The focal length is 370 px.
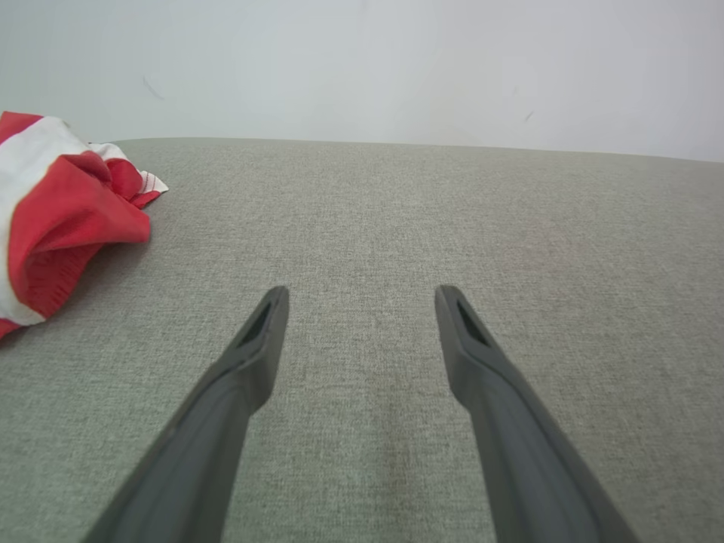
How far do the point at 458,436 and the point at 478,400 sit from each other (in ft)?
0.287

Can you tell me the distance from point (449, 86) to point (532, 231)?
1.205 feet

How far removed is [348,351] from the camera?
17.7cm

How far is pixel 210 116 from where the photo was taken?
0.534 meters

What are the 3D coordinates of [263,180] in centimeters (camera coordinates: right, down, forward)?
(-8.1, -7.4, 29.7)

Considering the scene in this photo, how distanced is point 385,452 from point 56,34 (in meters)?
0.655

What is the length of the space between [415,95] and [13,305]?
20.53 inches

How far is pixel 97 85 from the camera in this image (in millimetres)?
499

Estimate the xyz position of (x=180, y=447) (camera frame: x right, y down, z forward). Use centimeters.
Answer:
(-3.0, 2.9, 6.0)

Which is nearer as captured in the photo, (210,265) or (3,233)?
(3,233)

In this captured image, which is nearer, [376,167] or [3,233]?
[3,233]

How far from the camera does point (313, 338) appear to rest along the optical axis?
0.180 meters

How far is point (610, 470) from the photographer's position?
0.146 meters

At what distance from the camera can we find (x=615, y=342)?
18.6 centimetres

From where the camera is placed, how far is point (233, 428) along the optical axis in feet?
0.234

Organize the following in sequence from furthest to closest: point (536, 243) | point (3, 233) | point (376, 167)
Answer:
point (376, 167) > point (536, 243) > point (3, 233)

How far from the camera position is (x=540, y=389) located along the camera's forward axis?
16.8 cm

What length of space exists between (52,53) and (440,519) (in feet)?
2.263

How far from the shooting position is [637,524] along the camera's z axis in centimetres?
13.4

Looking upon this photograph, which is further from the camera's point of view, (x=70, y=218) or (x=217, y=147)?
(x=217, y=147)

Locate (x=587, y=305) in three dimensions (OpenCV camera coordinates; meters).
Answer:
(0.124, 0.019, 0.203)

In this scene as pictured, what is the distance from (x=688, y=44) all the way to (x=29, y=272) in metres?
0.780

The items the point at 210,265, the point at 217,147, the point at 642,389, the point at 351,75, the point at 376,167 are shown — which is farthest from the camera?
the point at 351,75
